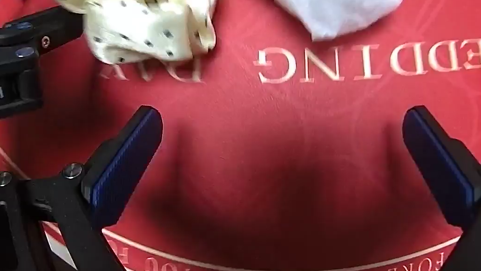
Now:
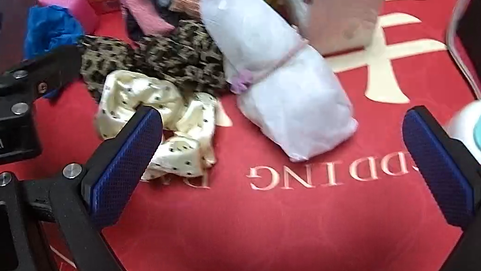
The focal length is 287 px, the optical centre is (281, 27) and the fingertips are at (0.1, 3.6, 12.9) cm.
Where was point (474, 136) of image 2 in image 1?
out of view
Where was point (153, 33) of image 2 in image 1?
out of view
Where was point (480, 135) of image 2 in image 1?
out of view
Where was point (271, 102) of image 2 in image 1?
out of view
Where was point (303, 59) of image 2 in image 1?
out of view
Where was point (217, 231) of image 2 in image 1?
[214, 142]
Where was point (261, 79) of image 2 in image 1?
out of view
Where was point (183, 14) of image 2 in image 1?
out of view
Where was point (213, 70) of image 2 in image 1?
out of view
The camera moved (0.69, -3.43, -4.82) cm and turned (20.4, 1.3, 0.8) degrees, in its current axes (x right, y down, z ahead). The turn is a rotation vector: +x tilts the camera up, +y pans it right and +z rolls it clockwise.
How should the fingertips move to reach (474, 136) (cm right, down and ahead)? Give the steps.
Same point in image 1: out of view, so can't triangulate
Depth by eye ≈ 13.6 cm
Right of the camera ≈ 11.8 cm
Down from the camera ≈ 6.6 cm
Offset = (right, down, depth) − fingertips = (11.8, 6.6, 13.6) − (0.1, 3.6, 12.9) = (11.7, 3.0, 0.7) cm
Is that point where the fingertips would close? no
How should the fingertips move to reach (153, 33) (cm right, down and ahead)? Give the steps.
Same point in image 1: out of view, so can't triangulate
Depth by eye ≈ 22.6 cm
Right of the camera ≈ -10.8 cm
Down from the camera ≈ 0.5 cm
Offset = (right, down, depth) − fingertips = (-10.8, 0.5, 22.6) − (0.1, 3.6, 12.9) = (-10.9, -3.1, 9.7) cm
Is that point where the fingertips would close? no
